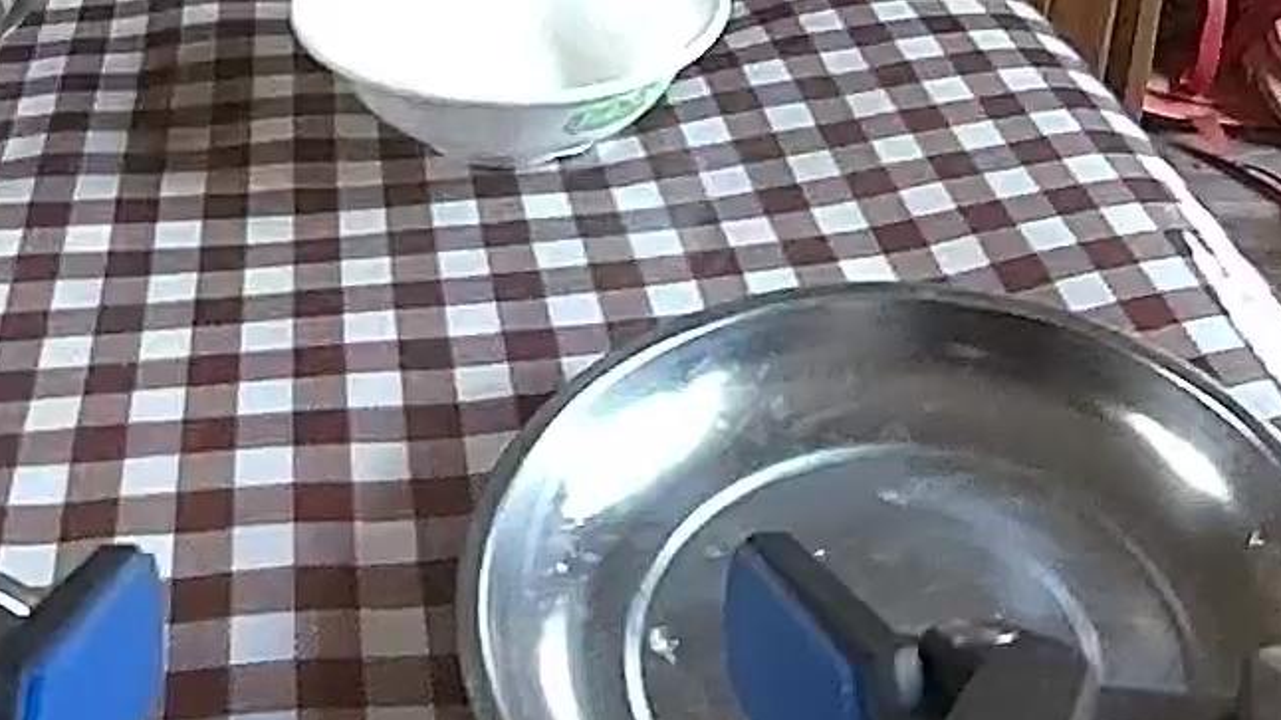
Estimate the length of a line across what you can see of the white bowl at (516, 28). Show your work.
Actual size ≈ 14.5 cm
Edges: (294, 33), (718, 33)
Size in pixels = 718 - 294 = 424 px
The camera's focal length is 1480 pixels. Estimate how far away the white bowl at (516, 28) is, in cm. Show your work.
Depth = focal length * actual size / size in pixels = 1480 * 14.5 / 424 = 50.6 cm
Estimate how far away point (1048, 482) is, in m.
0.353
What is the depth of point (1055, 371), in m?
0.366
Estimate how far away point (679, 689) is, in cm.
31.6
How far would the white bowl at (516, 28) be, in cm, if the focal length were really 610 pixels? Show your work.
Depth = focal length * actual size / size in pixels = 610 * 14.5 / 424 = 20.9 cm
